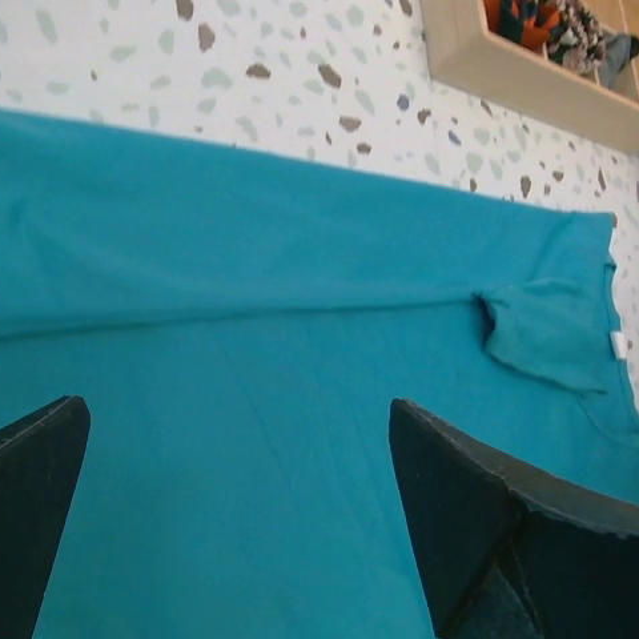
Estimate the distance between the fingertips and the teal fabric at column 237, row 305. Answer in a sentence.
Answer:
The gap between the jaw tips and the teal fabric at column 237, row 305 is about 6.0 in.
